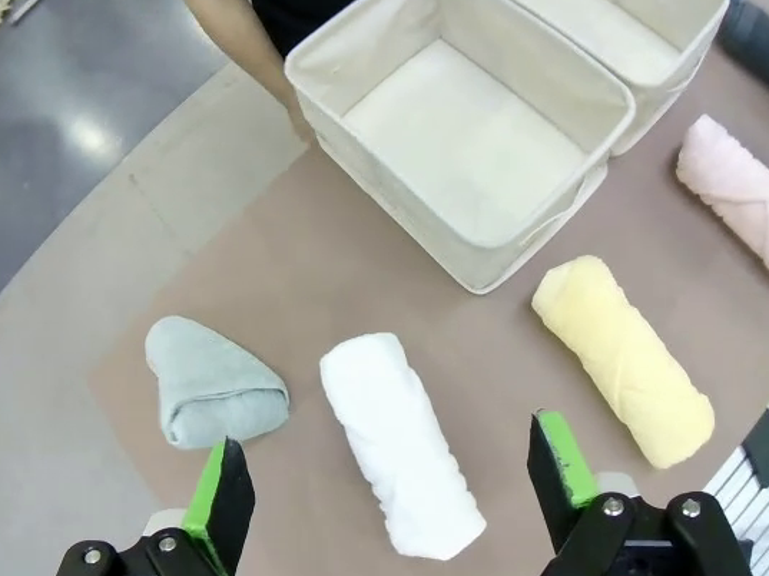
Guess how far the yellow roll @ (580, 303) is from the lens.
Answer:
Looks like 43.1 centimeters.
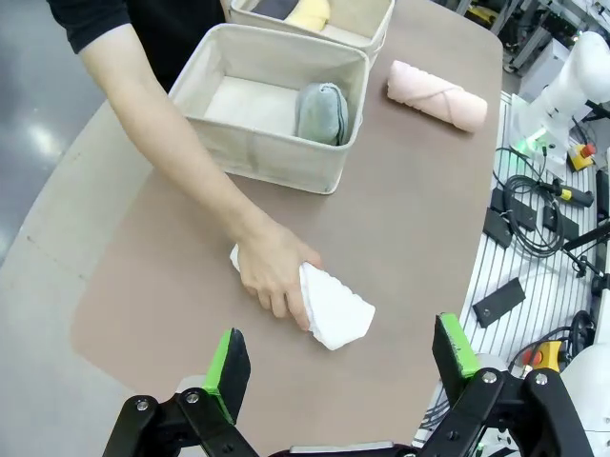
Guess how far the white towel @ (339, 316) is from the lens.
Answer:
Looks like 45.3 centimeters.
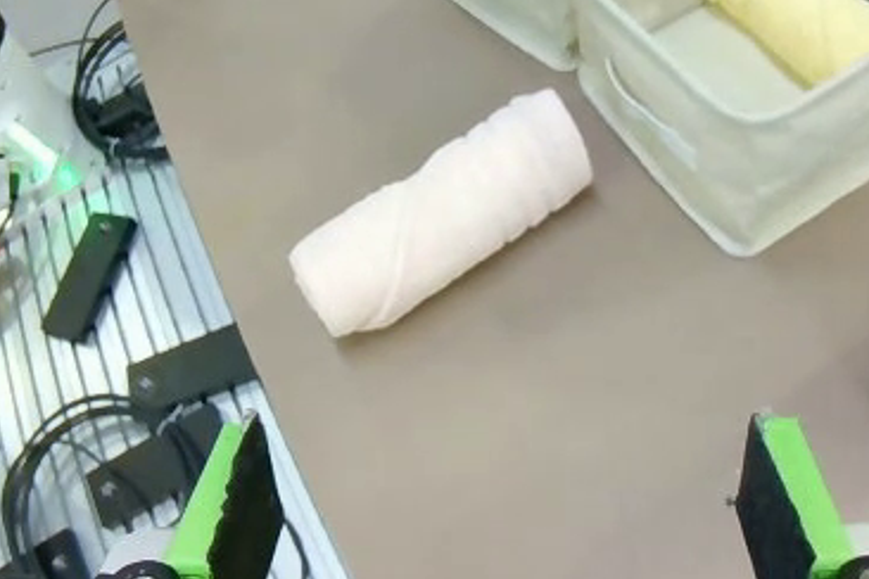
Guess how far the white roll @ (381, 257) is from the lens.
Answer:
Looks like 56.1 centimeters.
